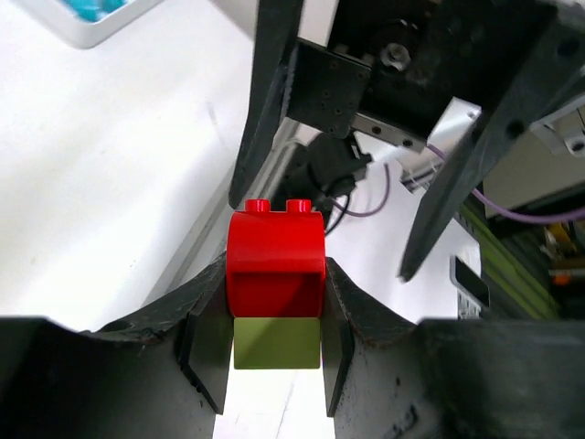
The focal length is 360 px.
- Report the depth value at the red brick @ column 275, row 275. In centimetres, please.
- 11.8 cm
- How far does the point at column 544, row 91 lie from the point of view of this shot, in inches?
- 5.6 in
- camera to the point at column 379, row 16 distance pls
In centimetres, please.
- 17.4 cm
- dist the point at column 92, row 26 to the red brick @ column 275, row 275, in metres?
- 0.472 m
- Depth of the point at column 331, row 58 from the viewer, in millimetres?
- 186 mm
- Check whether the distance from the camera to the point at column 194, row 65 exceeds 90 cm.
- Nope
